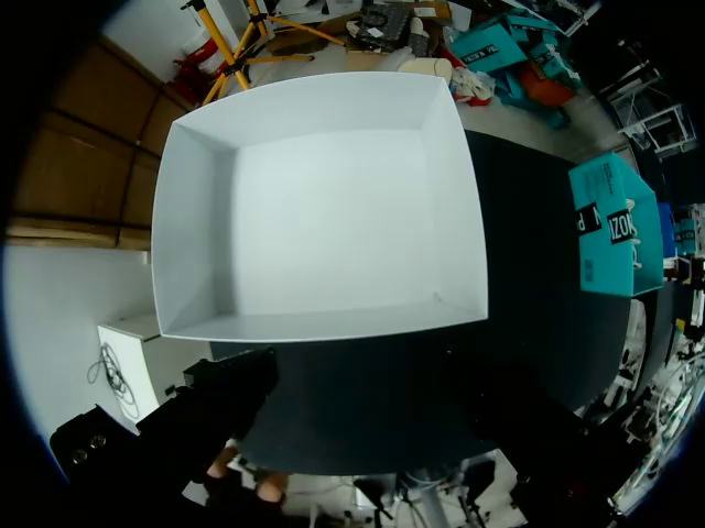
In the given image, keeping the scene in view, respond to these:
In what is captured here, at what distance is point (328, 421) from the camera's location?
348 mm

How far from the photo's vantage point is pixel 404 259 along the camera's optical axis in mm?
344

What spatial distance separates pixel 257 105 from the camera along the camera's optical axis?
0.23m

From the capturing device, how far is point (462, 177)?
224mm

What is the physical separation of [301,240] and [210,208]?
179 mm

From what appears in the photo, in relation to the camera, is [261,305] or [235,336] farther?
[261,305]

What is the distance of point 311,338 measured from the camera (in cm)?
21.3

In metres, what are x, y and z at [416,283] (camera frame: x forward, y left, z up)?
(0.345, -0.088, -0.020)

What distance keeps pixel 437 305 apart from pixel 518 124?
50.5 cm

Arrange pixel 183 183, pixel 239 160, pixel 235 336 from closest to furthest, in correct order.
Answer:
1. pixel 235 336
2. pixel 183 183
3. pixel 239 160

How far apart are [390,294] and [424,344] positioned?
0.10 m

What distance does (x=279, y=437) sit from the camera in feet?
1.14

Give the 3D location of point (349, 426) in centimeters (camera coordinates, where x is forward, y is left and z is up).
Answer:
(34.8, 1.6, -27.9)

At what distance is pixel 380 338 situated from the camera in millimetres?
345

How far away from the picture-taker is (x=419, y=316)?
0.26 metres

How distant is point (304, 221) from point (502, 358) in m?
0.42

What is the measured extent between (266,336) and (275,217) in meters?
0.19

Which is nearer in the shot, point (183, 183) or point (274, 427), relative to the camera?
point (183, 183)

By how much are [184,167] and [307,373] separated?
0.38 metres

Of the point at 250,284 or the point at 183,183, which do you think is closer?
the point at 183,183

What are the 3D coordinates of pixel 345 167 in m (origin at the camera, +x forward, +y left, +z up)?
(0.339, 0.021, 0.160)

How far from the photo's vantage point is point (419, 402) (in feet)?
1.14

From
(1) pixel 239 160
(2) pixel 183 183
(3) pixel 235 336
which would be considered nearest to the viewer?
(3) pixel 235 336
